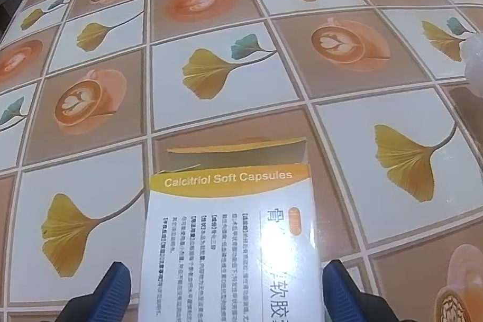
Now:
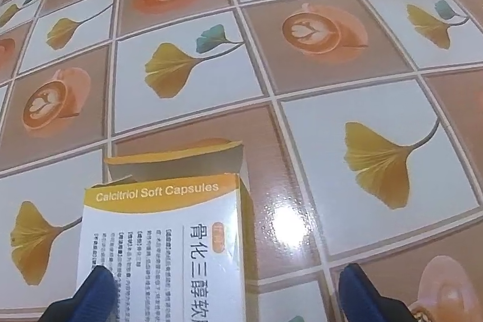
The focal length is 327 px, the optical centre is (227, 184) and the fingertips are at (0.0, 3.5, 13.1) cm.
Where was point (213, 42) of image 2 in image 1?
[248, 50]
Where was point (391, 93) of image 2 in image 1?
[413, 100]
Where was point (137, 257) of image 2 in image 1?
[212, 240]
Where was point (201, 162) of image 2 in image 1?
[269, 153]
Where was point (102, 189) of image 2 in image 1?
[170, 175]
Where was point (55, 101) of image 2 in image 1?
[89, 100]
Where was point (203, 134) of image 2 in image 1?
[244, 132]
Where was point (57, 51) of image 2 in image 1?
[88, 53]
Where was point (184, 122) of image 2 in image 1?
[224, 121]
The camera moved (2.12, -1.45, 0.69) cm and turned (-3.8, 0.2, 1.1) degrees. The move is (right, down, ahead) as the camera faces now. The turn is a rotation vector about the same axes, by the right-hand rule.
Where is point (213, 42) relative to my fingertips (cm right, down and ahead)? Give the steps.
In image 1: (248, 50)
Lens distortion: large, but it has little effect on this depth
Corrected for the turn = (248, 50) rotated by (3.8, -0.2, -1.1) degrees = (245, 24)
Shift in x = 245 − 213 = 32 px
Pixels from centre = 245 − 227 = 18 px
Depth = (focal length × move right − pixels from centre × move ahead) / shift = (327 × 2.12 − 18 × 0.69) / 32 = (693.24 − 12.42) / 32 = 680.82 / 32 = 21.3 cm
Right of the camera ≈ -1.0 cm
Down from the camera ≈ -9.9 cm
From the fingertips = (right, down, depth) − fingertips = (-1.0, -9.9, 21.3) − (0.0, 3.5, 13.1) = (-1.0, -13.4, 8.2) cm
Between the fingers? no
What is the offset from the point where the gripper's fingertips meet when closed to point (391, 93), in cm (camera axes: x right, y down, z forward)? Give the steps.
In image 1: (413, 100)
Lens distortion: too large to triangulate
Depth ≈ 17.1 cm
Right of the camera ≈ 9.7 cm
Down from the camera ≈ -5.4 cm
From the fingertips = (right, down, depth) − fingertips = (9.7, -5.4, 17.1) − (0.0, 3.5, 13.1) = (9.7, -8.9, 4.0) cm
Between the fingers? no
